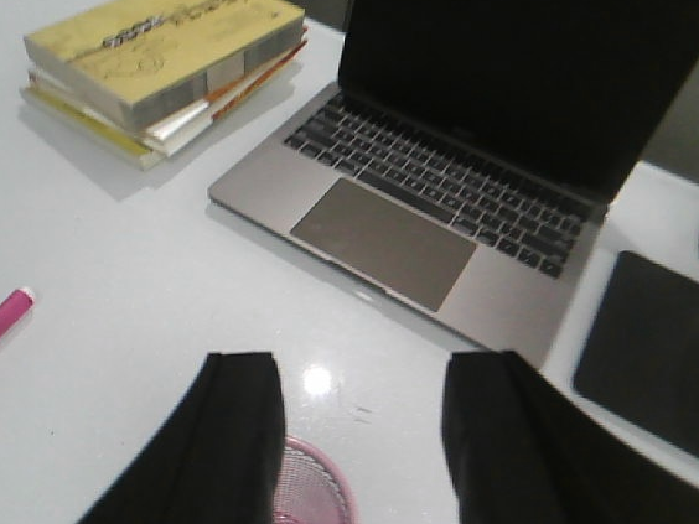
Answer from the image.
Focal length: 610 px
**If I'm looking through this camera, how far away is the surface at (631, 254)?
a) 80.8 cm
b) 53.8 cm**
b

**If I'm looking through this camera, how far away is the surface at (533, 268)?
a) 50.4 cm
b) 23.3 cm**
a

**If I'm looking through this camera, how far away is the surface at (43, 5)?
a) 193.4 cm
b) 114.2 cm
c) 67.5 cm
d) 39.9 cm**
c

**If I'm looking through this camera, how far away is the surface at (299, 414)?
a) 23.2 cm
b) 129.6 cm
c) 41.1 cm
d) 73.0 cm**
c

